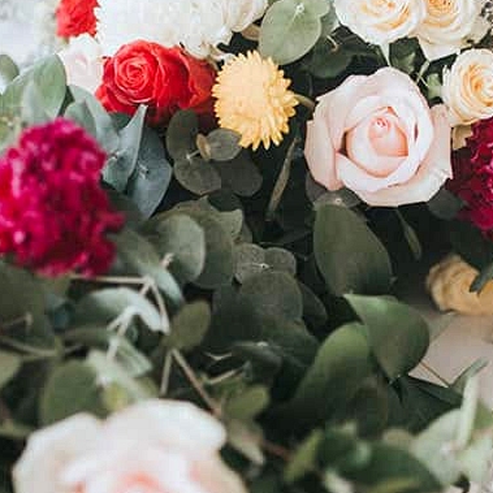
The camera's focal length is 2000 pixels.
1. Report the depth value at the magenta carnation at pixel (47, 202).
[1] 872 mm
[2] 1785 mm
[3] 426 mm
1
